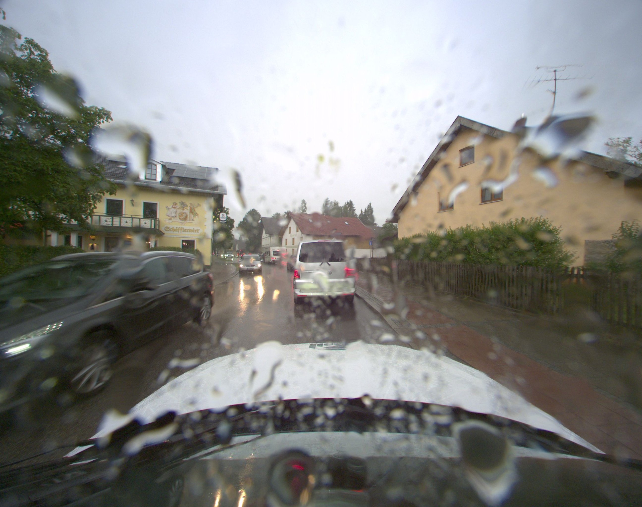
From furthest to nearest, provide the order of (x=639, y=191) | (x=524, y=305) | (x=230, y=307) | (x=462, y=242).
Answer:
(x=639, y=191)
(x=462, y=242)
(x=230, y=307)
(x=524, y=305)

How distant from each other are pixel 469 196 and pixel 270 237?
57.2 meters

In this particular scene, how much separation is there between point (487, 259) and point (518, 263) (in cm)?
101

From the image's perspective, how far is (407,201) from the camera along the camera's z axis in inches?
661

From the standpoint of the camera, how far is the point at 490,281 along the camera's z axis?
6.37m

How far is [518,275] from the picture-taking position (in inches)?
229

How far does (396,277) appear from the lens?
482 inches

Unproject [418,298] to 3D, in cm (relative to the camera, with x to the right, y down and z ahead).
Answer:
(286, 140, 737)

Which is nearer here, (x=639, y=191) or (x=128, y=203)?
(x=639, y=191)

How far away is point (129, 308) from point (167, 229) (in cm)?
2019

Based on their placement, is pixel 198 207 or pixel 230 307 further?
pixel 198 207

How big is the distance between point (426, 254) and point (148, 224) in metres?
19.8

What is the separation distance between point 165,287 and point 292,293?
3.19 meters

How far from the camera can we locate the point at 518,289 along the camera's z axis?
18.2 feet

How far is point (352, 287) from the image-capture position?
6.76 metres

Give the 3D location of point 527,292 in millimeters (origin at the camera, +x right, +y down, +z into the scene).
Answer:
(4492, 887, 5339)

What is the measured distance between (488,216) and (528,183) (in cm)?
205

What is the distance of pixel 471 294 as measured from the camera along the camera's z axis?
705cm

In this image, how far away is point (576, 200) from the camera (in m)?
8.87

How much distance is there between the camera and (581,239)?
876 cm

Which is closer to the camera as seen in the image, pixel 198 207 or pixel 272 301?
pixel 272 301

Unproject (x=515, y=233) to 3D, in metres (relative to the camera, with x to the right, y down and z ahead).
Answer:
(4.56, -0.43, 5.78)

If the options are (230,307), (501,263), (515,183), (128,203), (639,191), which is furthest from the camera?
(128,203)
